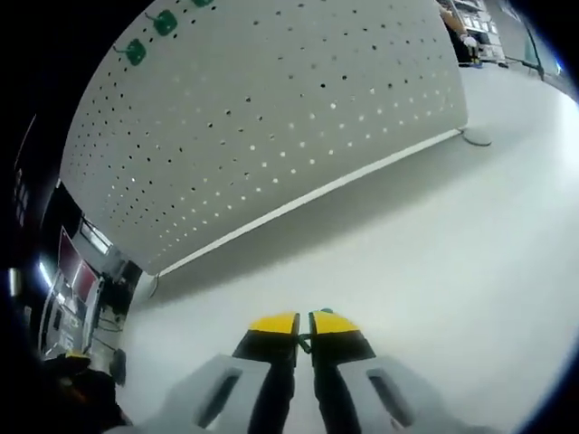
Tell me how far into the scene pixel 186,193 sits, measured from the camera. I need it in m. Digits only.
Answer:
0.228
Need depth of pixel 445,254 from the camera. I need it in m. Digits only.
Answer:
0.123
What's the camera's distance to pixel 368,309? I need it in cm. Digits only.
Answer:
13.0
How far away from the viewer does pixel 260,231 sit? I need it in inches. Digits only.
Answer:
10.5
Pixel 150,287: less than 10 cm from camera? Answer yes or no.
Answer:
No
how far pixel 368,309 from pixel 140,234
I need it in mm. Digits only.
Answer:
377
